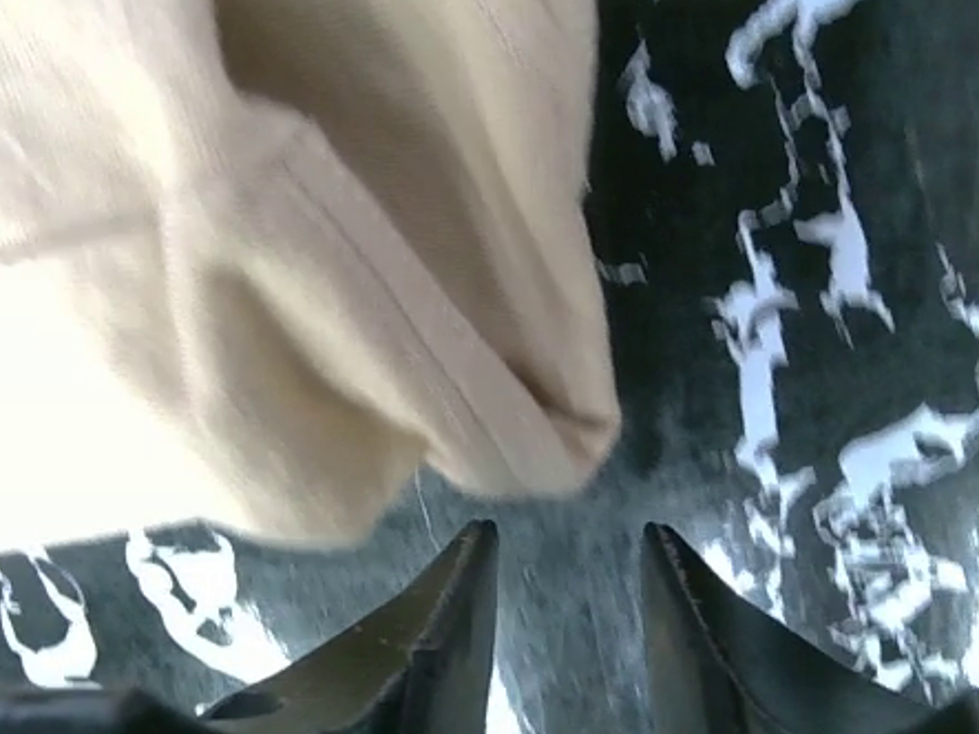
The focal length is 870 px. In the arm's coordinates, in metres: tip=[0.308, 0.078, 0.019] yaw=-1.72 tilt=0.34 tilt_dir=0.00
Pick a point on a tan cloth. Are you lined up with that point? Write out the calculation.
Tan cloth: at (226, 244)
Where the gripper would land: (570, 500)
Error right in the image ≈ -0.043 m
Error up in the image ≈ 0.057 m
Image right, in the arm's axes = (cos(yaw), sin(yaw)) = (cos(-1.72), sin(-1.72)) = (-0.149, -0.989)
Image up, in the arm's axes = (-sin(yaw), cos(yaw)) = (0.989, -0.149)
Move = error right × image right + error up × image up = -0.043 × (-0.149, -0.989) + 0.057 × (0.989, -0.149) = (0.063, 0.034) m
Target = tip + move = (0.308, 0.078) + (0.063, 0.034) = (0.371, 0.112) m
Distance to move = √(0.063² + 0.034²) = 0.072 m
Lined up (within 0.02 m)? 0.072 ≥ 0.02, so no
